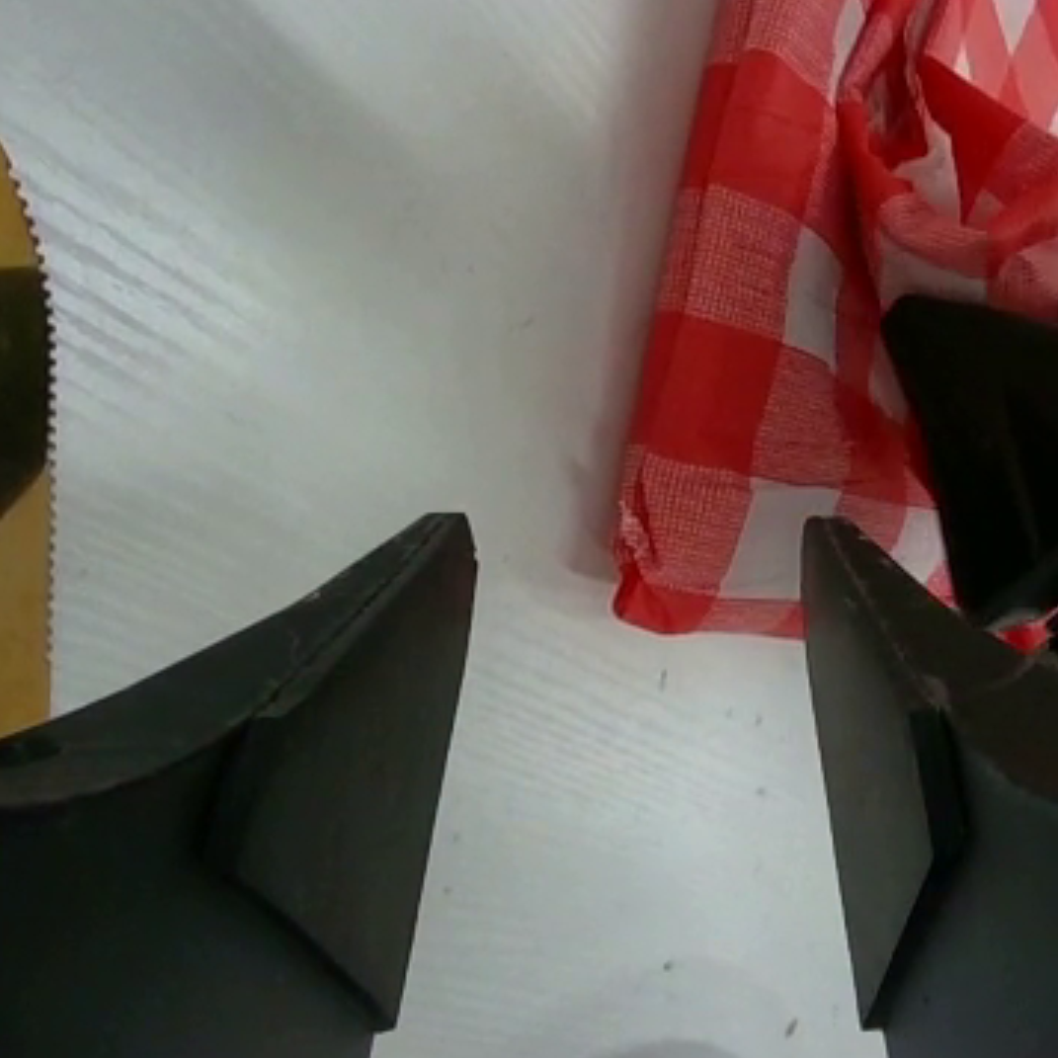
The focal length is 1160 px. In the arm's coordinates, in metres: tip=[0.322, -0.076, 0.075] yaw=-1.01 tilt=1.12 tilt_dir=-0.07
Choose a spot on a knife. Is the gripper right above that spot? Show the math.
Knife: at (1, 425)
Going straight down, the gripper lands at: (332, 488)
Gap right in the picture ≈ -0.052 m
Gap up in the picture ≈ 0.015 m
Picture right, in the arm's axes = (cos(yaw), sin(yaw)) = (cos(-1.01), sin(-1.01)) = (0.532, -0.847)
Picture up, in the arm's axes = (-sin(yaw), cos(yaw)) = (0.847, 0.532)
Move = gap right × picture right + gap up × picture up = -0.052 × (0.532, -0.847) + 0.015 × (0.847, 0.532) = (-0.015, 0.052) m
Target = tip + move = (0.322, -0.076) + (-0.015, 0.052) = (0.307, -0.024) m
Distance to move = √((-0.015)² + 0.052²) = 0.054 m
Lined up (within 0.02 m)? 0.054 ≥ 0.02, so no
